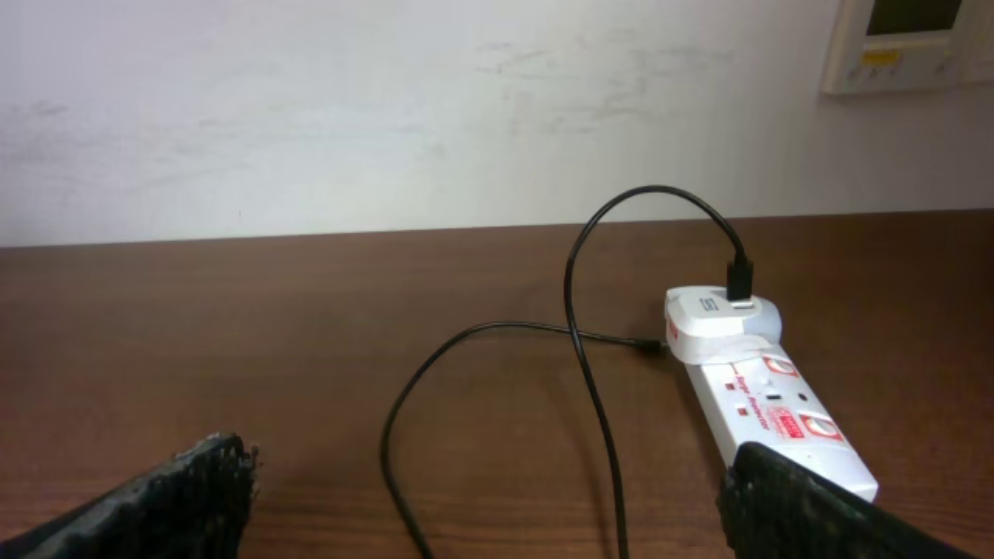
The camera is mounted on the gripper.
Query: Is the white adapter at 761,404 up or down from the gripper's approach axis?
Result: down
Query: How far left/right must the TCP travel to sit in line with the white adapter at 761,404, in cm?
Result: 16.1 cm right
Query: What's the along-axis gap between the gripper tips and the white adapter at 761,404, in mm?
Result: approximately 172 mm
